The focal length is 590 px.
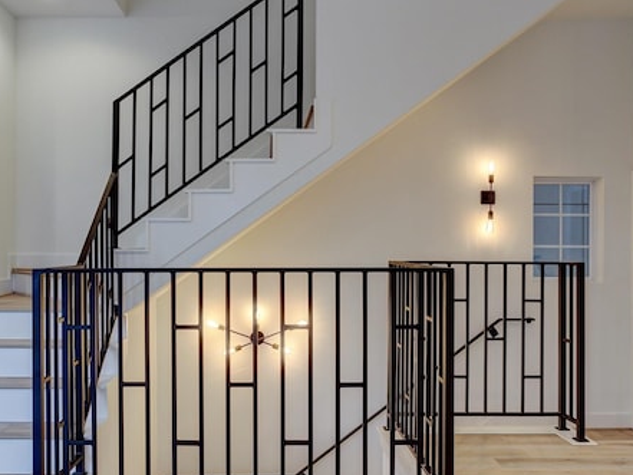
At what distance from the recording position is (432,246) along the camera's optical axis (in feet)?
17.0

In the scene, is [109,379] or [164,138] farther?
[164,138]

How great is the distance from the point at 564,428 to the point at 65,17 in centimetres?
485

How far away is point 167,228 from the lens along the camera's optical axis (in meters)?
3.65

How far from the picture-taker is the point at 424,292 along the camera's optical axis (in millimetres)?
2692

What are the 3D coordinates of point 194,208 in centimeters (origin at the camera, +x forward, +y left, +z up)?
(364, 76, 18)

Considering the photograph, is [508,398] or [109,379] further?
[508,398]

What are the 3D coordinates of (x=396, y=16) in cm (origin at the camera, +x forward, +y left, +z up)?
(368, -48, 133)

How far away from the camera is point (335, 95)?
143 inches

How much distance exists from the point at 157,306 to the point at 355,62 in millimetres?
2755

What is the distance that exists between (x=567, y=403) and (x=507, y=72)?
109 inches

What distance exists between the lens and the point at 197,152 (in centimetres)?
503

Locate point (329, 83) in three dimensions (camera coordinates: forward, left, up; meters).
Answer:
(3.64, -0.07, 0.93)

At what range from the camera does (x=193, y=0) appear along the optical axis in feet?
16.4

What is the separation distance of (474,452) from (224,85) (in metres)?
3.44

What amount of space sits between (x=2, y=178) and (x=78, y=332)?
2.68 m

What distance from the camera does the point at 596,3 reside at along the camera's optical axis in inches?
198

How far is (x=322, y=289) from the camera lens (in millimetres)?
5135

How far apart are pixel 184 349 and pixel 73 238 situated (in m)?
1.34

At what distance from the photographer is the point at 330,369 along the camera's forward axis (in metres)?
5.13
